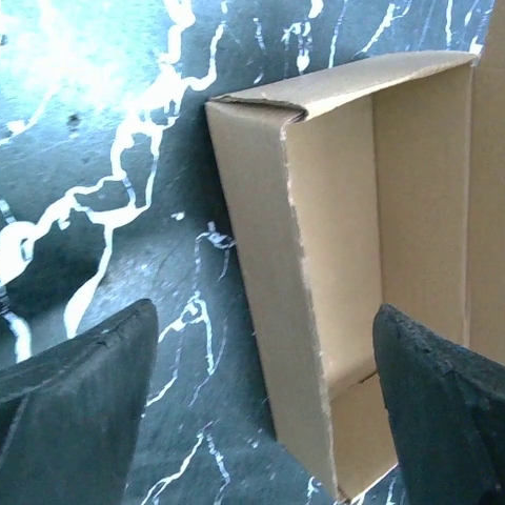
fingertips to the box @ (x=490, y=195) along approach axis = 5.4 cm.
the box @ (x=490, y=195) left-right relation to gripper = Right.
